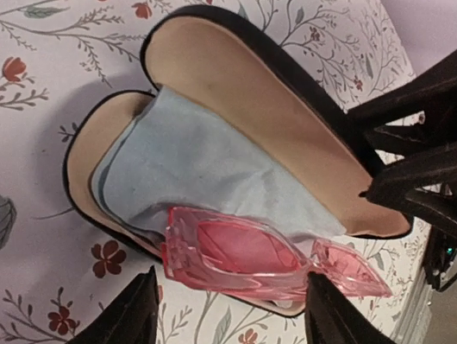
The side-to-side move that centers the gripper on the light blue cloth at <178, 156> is 24 millimeters left.
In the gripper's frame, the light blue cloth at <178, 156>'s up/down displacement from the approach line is 25 millimeters up.
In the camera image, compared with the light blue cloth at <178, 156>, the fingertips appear lower.
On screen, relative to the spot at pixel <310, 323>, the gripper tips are higher.
